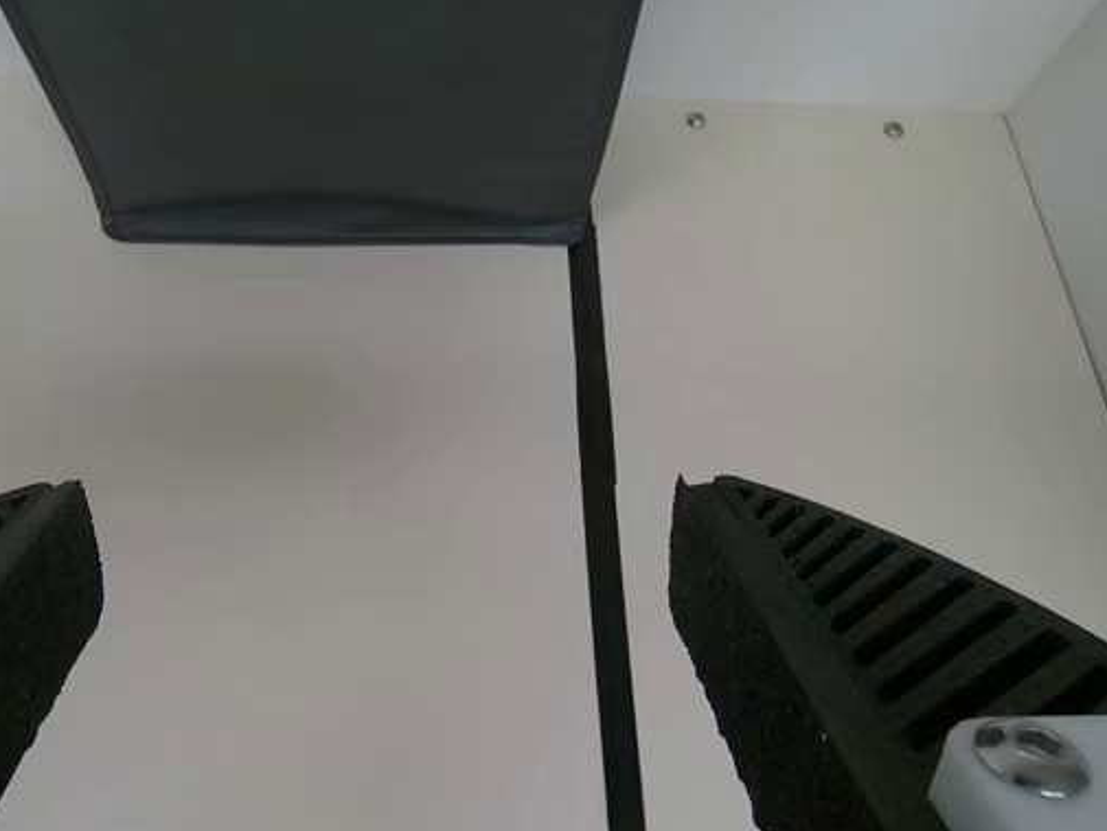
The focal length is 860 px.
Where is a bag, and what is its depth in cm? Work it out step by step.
Position in the image: (257, 82)
Opposite edges: (42, 83), (621, 83)
Apparent size = 621 - 42 = 579 px
True size ≈ 29.0 cm
Distance from the camera = focal length × true size / apparent size = 860 × 29.0 / 579 = 43.1 cm
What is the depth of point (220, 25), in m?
0.38
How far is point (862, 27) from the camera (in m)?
0.55
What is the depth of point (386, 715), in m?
0.42
